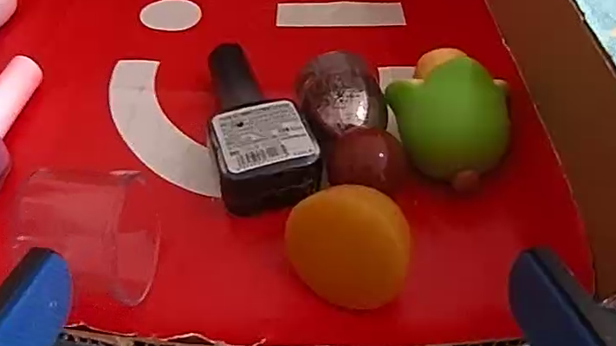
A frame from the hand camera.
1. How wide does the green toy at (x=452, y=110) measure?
41 millimetres.
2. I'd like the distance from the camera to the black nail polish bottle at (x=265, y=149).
171 millimetres.
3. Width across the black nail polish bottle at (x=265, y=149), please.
32 millimetres.
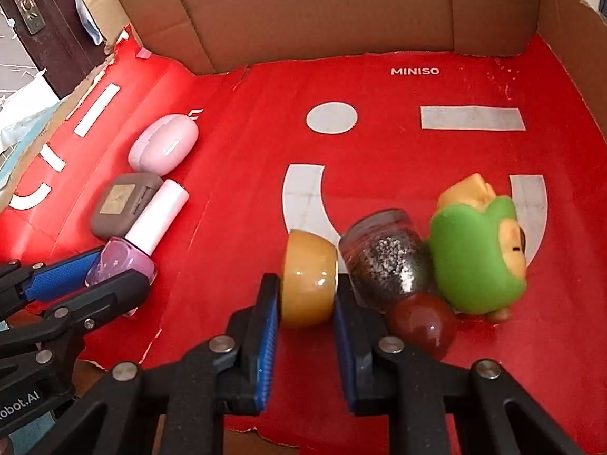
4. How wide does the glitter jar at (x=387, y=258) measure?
30 millimetres.
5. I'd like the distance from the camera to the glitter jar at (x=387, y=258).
109 millimetres.
